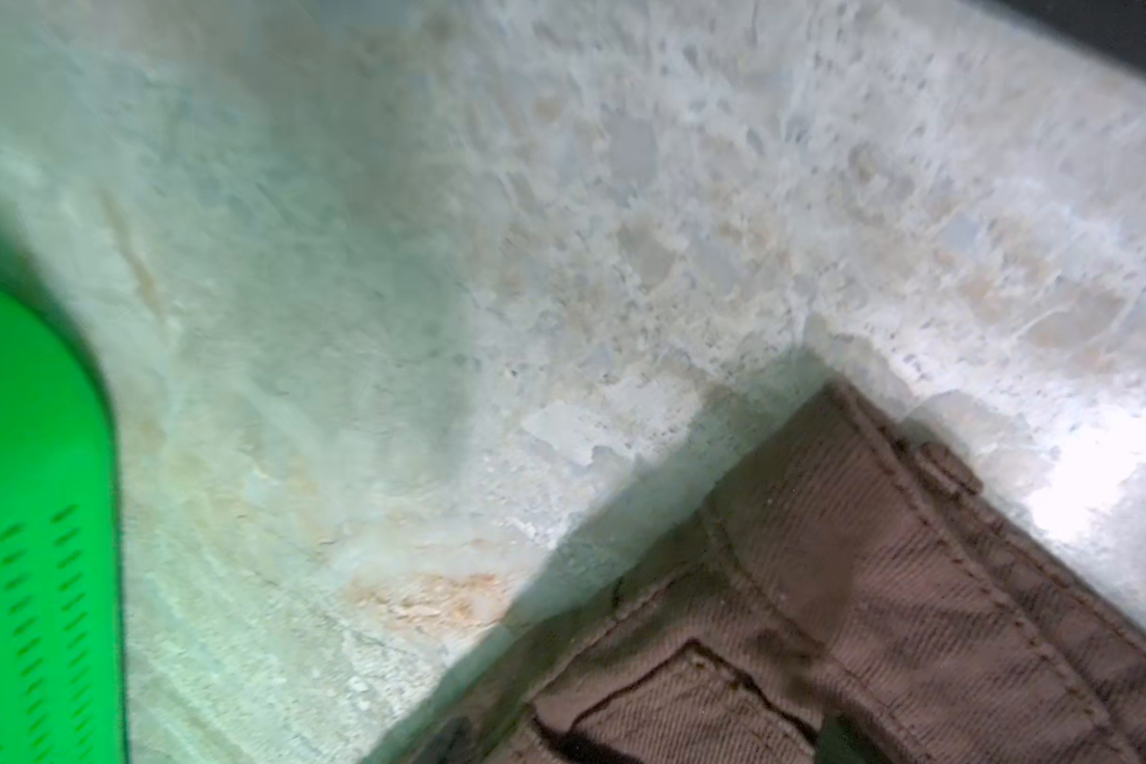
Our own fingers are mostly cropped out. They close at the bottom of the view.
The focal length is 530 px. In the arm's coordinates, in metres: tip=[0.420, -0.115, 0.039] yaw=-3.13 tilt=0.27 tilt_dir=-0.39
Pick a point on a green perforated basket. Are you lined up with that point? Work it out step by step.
Green perforated basket: at (15, 417)
Going straight down, the gripper lands at: (665, 650)
Error right in the picture ≈ -0.150 m
Error up in the picture ≈ 0.042 m
Picture right, in the arm's axes = (cos(yaw), sin(yaw)) = (cos(-3.13), sin(-3.13)) = (-1.000, -0.012)
Picture up, in the arm's axes = (-sin(yaw), cos(yaw)) = (0.012, -1.000)
Move = error right × picture right + error up × picture up = -0.150 × (-1.000, -0.012) + 0.042 × (0.012, -1.000) = (0.151, -0.040) m
Goal = tip + move = (0.420, -0.115) + (0.151, -0.040) = (0.571, -0.155) m
Distance to move = √(0.151² + (-0.040)²) = 0.156 m
Lined up (within 0.02 m)? 0.156 ≥ 0.02, so no
